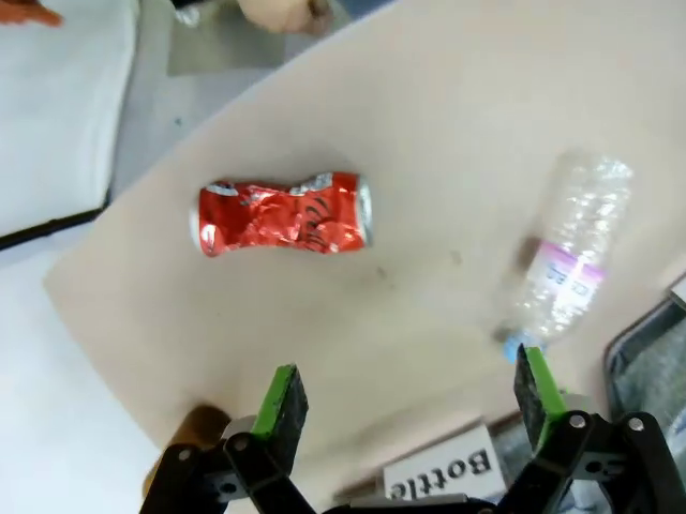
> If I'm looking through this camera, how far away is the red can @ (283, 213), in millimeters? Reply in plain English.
The red can @ (283, 213) sits 258 mm from the camera.
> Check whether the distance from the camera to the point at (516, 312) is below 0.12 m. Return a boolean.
False
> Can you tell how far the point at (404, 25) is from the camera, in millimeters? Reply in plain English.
The point at (404, 25) lies at roughly 249 mm from the camera.
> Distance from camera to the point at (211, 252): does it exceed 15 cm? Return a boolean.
True
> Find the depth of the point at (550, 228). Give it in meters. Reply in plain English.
The camera is separated from the point at (550, 228) by 0.277 m.
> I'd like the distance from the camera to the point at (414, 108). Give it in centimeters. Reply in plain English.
Seen from the camera, the point at (414, 108) lies at a depth of 26.5 cm.
